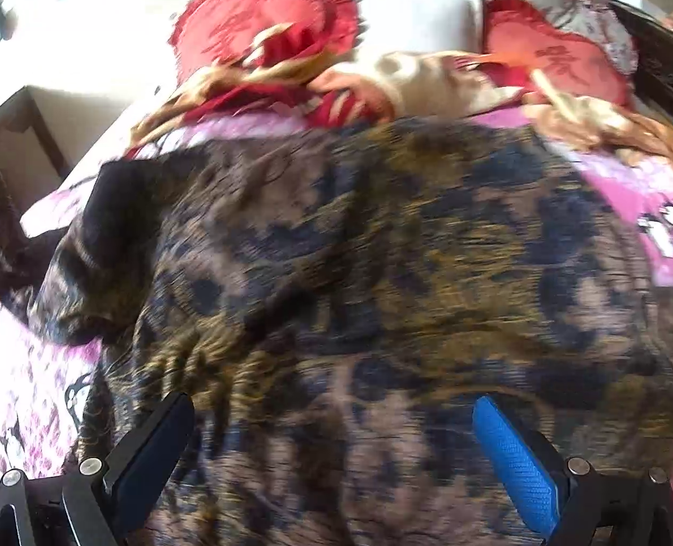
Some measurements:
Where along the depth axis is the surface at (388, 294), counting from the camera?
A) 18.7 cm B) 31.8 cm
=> A
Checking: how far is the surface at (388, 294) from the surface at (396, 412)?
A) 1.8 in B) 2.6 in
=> B
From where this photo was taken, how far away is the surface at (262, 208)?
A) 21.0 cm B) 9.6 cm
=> A
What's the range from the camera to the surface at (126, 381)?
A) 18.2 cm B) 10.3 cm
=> A
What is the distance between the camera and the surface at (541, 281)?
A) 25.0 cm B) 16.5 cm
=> B
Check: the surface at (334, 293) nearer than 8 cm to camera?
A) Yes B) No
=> B
